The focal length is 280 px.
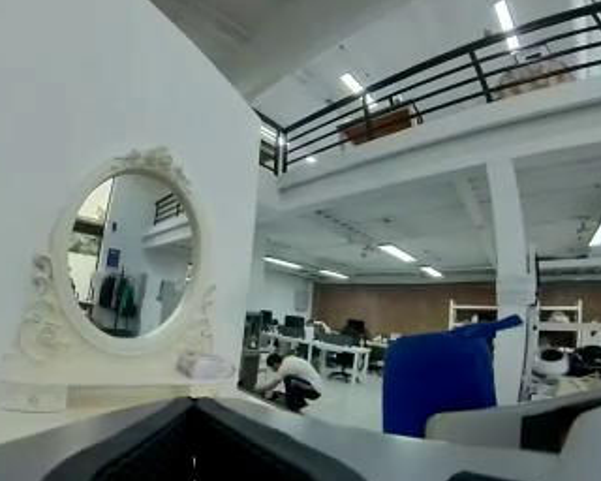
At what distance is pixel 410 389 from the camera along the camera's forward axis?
16.3 cm

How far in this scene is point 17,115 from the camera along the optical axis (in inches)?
19.23

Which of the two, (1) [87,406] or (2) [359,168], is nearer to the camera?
(1) [87,406]

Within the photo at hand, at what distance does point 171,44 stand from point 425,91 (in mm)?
2936

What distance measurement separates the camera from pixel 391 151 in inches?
112.30

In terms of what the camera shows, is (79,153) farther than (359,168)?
No

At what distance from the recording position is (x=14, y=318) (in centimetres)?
44.4

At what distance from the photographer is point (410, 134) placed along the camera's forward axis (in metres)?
2.766

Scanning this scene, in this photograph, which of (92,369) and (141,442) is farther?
(92,369)

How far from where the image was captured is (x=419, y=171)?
2.732 metres

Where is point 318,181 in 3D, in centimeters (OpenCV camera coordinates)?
(21.8, -68.1, 339.9)

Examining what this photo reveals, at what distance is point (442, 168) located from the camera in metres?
2.613

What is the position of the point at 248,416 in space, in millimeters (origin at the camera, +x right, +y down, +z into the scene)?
(-15, 63, 91)

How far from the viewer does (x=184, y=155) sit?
3.113ft

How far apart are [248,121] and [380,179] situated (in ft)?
6.412

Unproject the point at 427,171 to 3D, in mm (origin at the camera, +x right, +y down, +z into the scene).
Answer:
(1173, -614, 2692)

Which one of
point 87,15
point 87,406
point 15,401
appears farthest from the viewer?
point 87,15

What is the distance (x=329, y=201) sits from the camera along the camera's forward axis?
3.352m

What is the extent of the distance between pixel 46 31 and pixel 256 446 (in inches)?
46.63

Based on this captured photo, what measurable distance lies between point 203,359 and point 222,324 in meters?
0.209

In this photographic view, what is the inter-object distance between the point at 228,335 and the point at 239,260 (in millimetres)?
299

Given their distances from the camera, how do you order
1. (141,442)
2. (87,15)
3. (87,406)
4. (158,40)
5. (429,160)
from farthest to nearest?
1. (429,160)
2. (158,40)
3. (87,15)
4. (87,406)
5. (141,442)

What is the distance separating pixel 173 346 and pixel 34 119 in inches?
33.08
